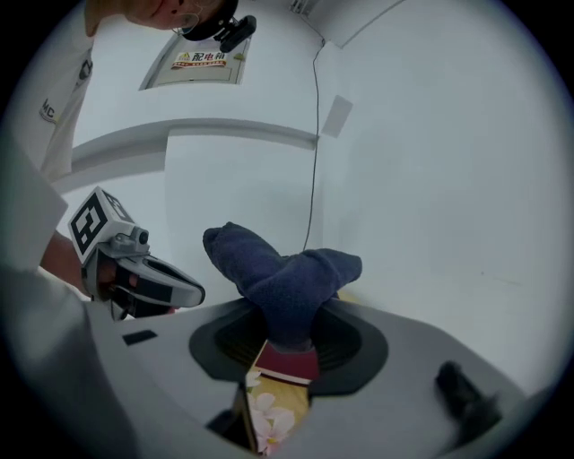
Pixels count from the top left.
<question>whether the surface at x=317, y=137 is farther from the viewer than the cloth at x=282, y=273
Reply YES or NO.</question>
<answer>YES</answer>
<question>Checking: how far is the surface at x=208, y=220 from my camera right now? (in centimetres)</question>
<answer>49.9 cm</answer>
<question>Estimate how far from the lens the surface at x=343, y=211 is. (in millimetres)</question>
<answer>620 mm</answer>
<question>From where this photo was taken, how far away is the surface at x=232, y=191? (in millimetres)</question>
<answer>522 mm</answer>
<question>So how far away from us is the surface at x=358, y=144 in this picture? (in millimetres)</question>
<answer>499 mm</answer>
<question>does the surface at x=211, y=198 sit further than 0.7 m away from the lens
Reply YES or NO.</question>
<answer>NO</answer>
